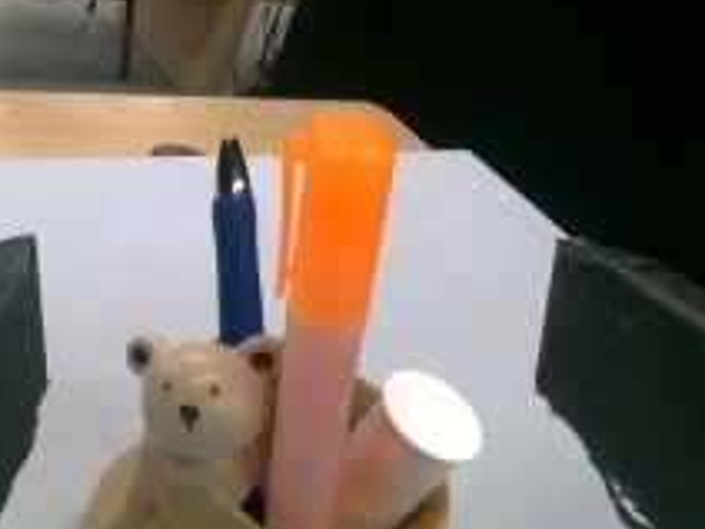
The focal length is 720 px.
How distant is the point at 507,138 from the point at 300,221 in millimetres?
1203

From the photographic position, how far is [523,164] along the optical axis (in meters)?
1.276

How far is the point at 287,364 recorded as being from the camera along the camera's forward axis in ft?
0.479

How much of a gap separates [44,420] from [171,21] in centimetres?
187.6

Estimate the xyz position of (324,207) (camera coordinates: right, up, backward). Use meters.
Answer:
(-0.006, 0.010, -0.131)

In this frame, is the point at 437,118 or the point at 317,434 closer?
the point at 317,434

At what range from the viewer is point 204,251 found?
0.354m

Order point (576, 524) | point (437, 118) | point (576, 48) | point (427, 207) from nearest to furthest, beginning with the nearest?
point (576, 524), point (427, 207), point (576, 48), point (437, 118)

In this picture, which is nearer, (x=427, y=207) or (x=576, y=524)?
(x=576, y=524)

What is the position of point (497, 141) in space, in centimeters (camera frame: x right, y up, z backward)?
(23.9, 21.1, -130.4)

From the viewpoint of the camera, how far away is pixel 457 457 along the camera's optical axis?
0.566 ft

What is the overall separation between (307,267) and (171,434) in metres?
0.048

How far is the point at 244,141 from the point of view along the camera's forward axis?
0.502 m

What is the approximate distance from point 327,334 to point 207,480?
0.047 m

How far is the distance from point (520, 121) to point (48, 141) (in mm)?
993

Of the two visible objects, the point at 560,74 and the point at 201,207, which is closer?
the point at 201,207

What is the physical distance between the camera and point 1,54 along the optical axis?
175.9 cm

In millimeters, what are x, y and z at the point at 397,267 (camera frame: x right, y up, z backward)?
(23, -2, -423)

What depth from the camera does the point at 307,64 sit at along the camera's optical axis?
62.15 inches

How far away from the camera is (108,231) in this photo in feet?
1.089

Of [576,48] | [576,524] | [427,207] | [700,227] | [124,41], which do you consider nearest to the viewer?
[576,524]

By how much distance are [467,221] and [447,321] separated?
0.120 metres

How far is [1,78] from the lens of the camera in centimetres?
167.3
